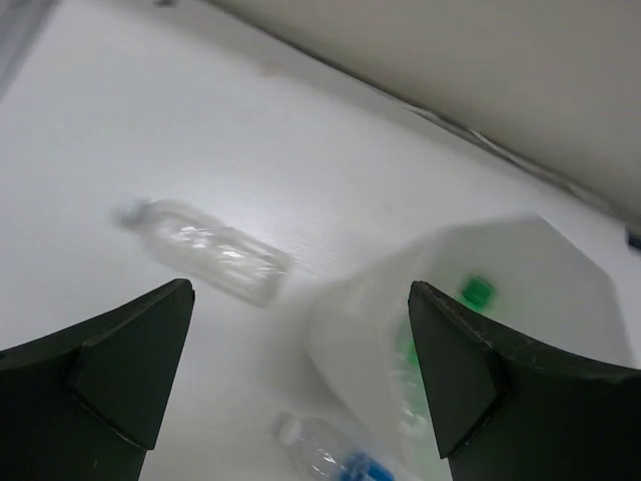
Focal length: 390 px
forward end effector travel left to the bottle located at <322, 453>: 2.7 cm
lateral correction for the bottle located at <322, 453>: right
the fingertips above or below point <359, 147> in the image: below
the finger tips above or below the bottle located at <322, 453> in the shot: above
